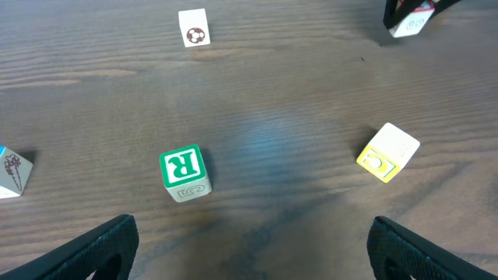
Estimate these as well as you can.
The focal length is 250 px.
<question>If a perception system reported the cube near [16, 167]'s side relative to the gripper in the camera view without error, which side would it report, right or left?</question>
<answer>left</answer>
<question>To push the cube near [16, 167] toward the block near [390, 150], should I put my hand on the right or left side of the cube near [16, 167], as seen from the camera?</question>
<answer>left</answer>
